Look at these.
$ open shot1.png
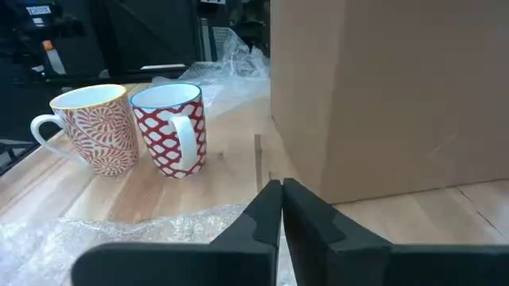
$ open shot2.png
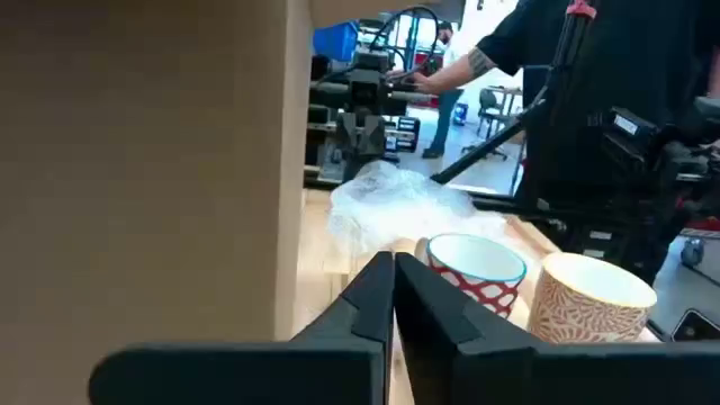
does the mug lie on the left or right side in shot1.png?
Left
